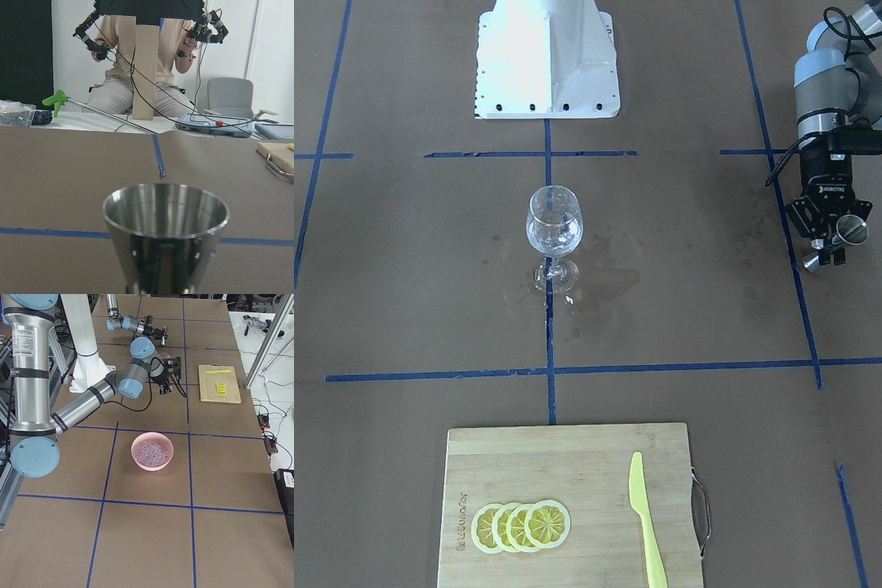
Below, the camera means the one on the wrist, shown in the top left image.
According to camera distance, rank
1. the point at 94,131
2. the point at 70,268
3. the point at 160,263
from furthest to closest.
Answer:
the point at 94,131, the point at 70,268, the point at 160,263

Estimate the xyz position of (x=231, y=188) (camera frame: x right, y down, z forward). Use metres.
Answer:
(0.125, 0.061, 0.427)

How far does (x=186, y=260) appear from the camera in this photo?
16.7 cm

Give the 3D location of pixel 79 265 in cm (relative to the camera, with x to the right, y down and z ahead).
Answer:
(-6.0, 10.7, 25.2)

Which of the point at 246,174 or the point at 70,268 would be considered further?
the point at 246,174

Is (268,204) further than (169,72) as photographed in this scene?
No

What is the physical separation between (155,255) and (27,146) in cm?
45.0

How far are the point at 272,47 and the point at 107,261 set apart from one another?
2.699m

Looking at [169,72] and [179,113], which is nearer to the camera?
[179,113]

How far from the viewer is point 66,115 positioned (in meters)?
1.275

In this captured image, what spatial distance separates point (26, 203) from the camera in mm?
346

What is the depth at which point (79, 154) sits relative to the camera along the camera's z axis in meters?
0.520

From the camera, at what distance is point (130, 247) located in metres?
0.174

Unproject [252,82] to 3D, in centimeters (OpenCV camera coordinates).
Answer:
(91.5, -55.6, 250.7)

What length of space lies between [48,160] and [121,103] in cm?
109.9

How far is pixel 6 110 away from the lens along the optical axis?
0.902 metres

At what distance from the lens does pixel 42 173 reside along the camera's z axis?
16.99 inches

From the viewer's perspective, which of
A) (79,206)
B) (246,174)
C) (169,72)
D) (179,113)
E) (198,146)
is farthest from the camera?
(169,72)

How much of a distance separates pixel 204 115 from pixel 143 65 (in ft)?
1.163

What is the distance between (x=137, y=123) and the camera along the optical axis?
121.2cm

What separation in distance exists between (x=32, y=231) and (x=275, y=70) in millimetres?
2732

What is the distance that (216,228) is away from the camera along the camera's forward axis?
18.4cm

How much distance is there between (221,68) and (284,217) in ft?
7.772
